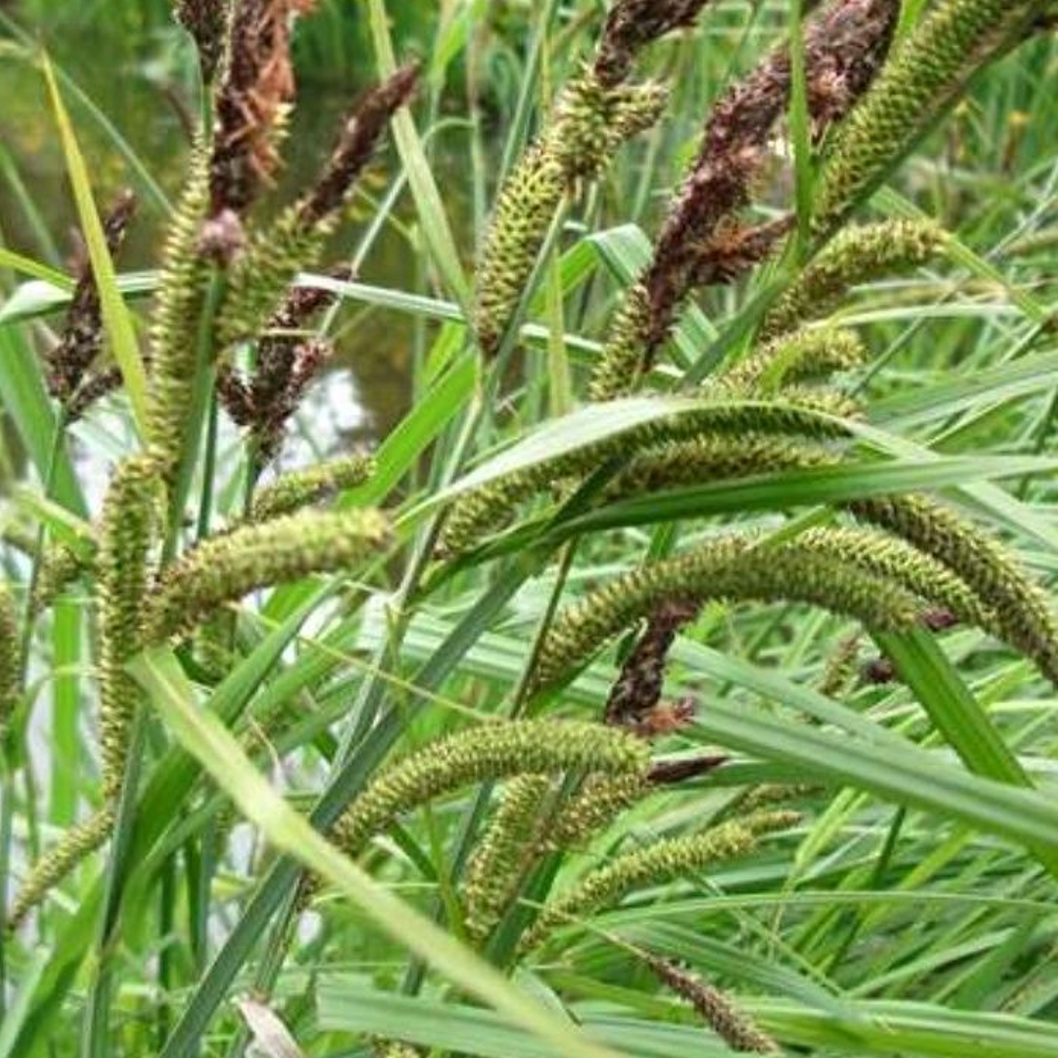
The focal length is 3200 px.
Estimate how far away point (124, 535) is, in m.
0.54
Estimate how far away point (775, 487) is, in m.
0.54
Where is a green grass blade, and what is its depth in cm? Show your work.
Pixel: (102, 262)
Edges: (48, 60), (144, 424)
Size in the image = sqrt((144 - 48)**2 + (424 - 60)**2) = 376 px
Real size ~ 6.4 cm
Distance from the camera = focal length * real size / size in the image = 3200 * 6.4 / 376 = 54.5 cm
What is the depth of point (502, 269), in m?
0.54
